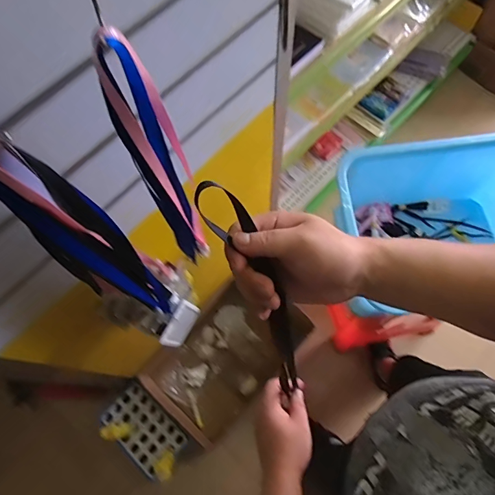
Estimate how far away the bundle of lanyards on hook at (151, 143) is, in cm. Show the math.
Edge pixels: (98, 28), (203, 255)
True span ≈ 29.2 cm
Span in the image = √((203 − 98)² + (255 − 28)²) = 250 px
Focal length ≈ 390 px
Distance = focal length × true span ÷ span in the image = 390 × 29.2 ÷ 250 = 45.6 cm
